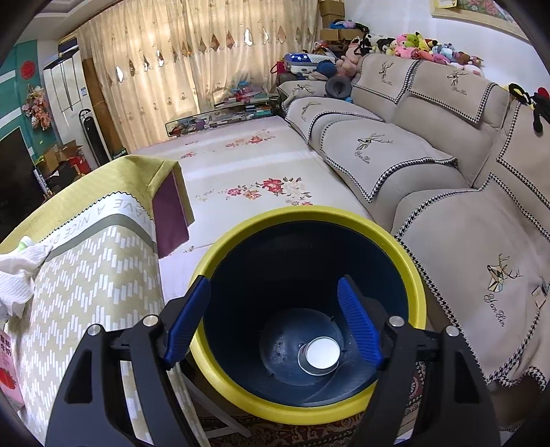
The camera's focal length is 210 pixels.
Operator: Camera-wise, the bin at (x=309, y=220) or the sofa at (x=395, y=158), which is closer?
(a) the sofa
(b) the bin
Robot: (b) the bin
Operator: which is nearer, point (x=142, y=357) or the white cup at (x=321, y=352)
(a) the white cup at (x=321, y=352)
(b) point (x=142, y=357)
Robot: (b) point (x=142, y=357)
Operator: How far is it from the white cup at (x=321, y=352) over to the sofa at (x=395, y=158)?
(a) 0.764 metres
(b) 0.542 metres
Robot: (a) 0.764 metres
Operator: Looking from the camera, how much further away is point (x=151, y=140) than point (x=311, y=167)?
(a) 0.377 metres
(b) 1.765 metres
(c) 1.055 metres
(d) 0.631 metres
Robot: (c) 1.055 metres
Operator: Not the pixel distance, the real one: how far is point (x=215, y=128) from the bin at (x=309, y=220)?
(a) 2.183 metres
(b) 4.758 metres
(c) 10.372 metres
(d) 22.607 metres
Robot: (a) 2.183 metres
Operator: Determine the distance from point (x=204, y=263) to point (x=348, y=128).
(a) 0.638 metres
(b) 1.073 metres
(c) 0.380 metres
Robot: (b) 1.073 metres
